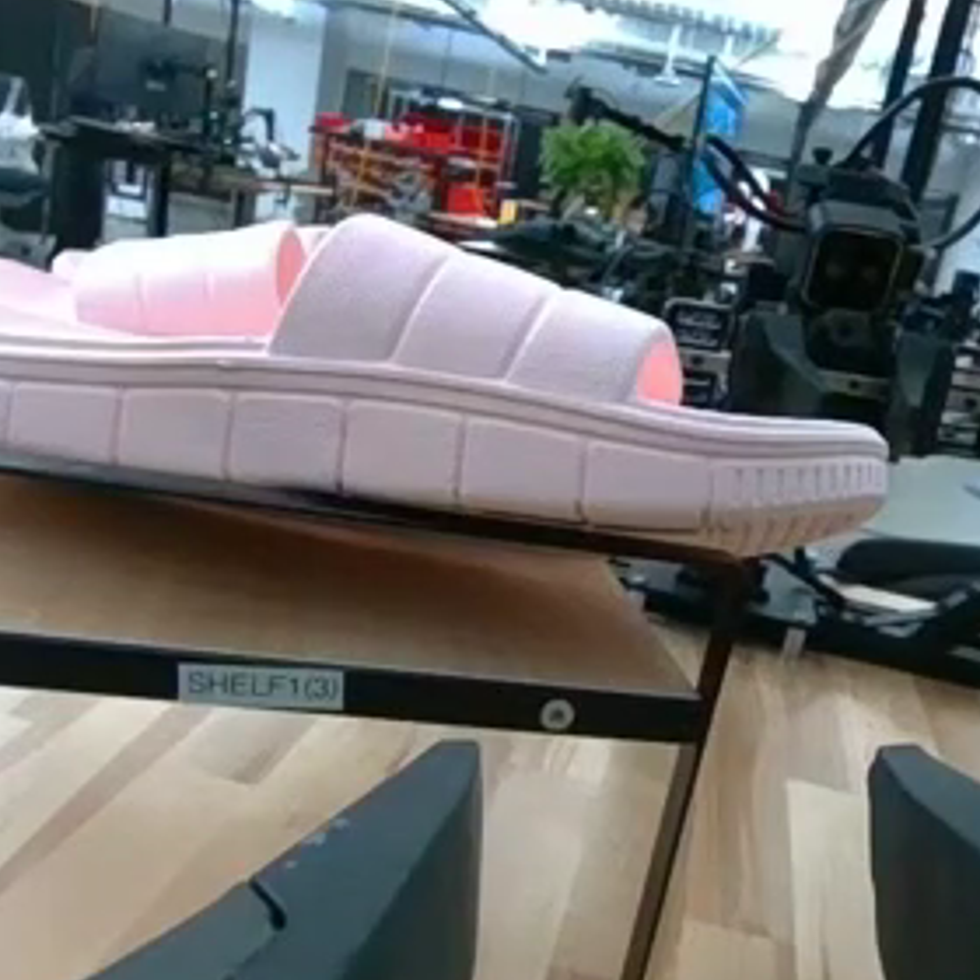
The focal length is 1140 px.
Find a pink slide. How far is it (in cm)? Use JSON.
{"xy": [344, 362], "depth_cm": 22.2}
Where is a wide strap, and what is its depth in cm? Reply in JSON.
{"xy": [407, 302], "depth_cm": 22.4}
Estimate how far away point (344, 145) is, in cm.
485.6
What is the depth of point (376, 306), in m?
0.224
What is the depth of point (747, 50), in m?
4.601
